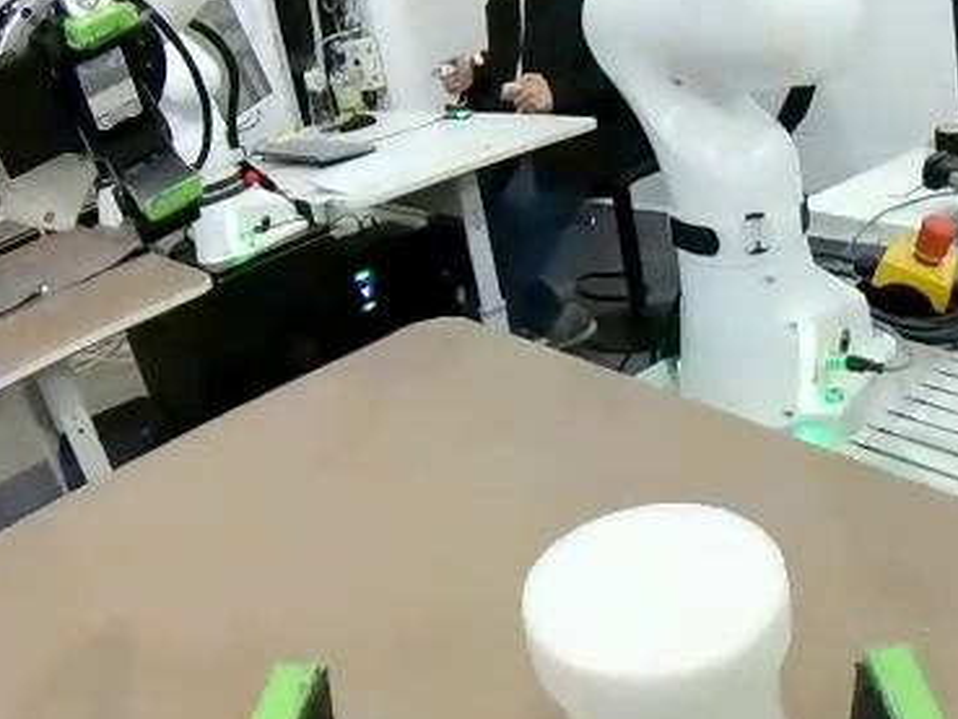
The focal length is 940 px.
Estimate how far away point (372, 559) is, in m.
0.498
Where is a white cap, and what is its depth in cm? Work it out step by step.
Pixel: (658, 606)
Endpoints: (528, 628), (786, 581)
Apparent size = sqrt((786 - 528)^2 + (628 - 581)^2) = 262 px
True size ≈ 4.9 cm
Distance from the camera = focal length * true size / apparent size = 940 * 4.9 / 262 = 17.6 cm
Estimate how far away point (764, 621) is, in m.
0.165
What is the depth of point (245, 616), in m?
0.471
